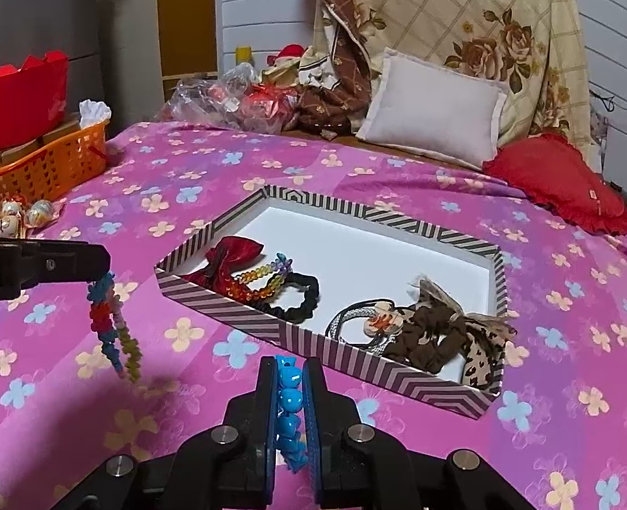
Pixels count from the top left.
<question>farther from camera: the spot at column 443, row 74 than the spot at column 140, row 69? Answer in JSON.</question>
<answer>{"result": false}</answer>
<question>Which one's nearer, the spot at column 56, row 344 or the spot at column 166, row 80? Answer in JSON.</question>
<answer>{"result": "spot at column 56, row 344"}</answer>
<question>Is the distance from the camera to the spot at column 391, row 62 smaller than the distance from the camera to the spot at column 410, row 7? Answer in JSON.</question>
<answer>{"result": false}</answer>
<question>In this picture, how far from the camera is the spot at column 488, row 451? Use mm. Answer in JSON.</question>
<answer>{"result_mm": 204}</answer>
